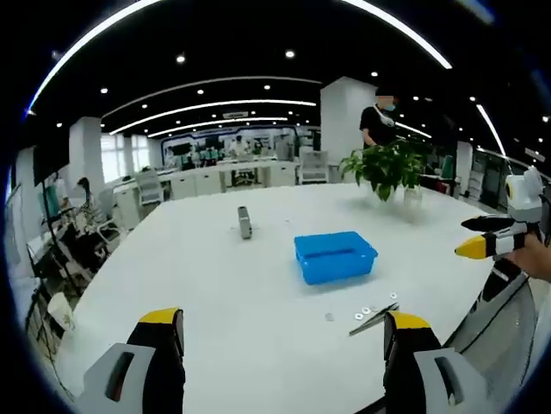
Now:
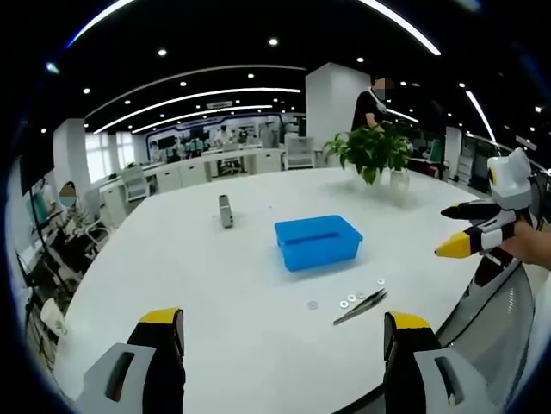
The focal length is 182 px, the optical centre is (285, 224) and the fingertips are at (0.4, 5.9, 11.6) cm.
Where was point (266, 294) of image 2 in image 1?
[284, 305]
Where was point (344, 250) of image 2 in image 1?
[360, 265]
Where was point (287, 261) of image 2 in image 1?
[305, 275]
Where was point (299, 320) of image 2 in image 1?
[313, 331]
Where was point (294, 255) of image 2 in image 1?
[313, 269]
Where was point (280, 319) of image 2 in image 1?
[297, 330]
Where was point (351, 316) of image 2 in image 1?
[365, 328]
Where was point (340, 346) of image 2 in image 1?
[354, 356]
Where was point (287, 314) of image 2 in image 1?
[303, 325]
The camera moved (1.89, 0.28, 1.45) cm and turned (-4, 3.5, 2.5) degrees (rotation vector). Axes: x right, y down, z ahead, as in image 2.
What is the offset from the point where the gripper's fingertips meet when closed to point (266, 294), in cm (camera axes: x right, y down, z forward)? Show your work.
Match in image 1: (284, 305)
Lens distortion: too large to triangulate
Estimated depth ≈ 30.0 cm
Right of the camera ≈ -3.3 cm
Down from the camera ≈ 12.2 cm
From the fingertips = (right, down, depth) - fingertips = (-3.3, 12.2, 30.0) - (0.4, 5.9, 11.6) = (-3.7, 6.3, 18.4) cm
Between the fingers? no
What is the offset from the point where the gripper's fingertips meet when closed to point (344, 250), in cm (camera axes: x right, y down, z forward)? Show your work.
Match in image 1: (360, 265)
Lens distortion: small
Without the rotation = (360, 265) rotated by (4, -3.5, -2.5) degrees = (348, 248)
Parallax in x = 348 - 344 = 4 px, too small to triangulate
Estimated depth ≈ 35.7 cm
Right of the camera ≈ 12.2 cm
Down from the camera ≈ 5.4 cm
From the fingertips = (right, down, depth) - fingertips = (12.2, 5.4, 35.7) - (0.4, 5.9, 11.6) = (11.8, -0.5, 24.1) cm
Between the fingers? no
